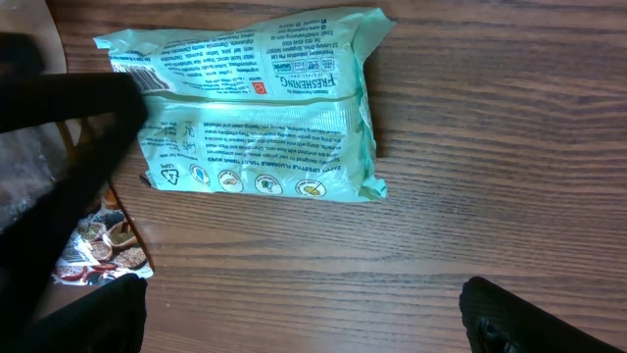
In the gripper's own frame, what is the left/right and up/down move toward the teal packet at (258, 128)?
Left 0.021 m, then up 0.035 m.
How distant is the barcode at (151, 82) from the gripper fingertips?
0.108 m.
How far forward, along the gripper's axis, is the teal packet from the tips of the jaws?
0.052 m.
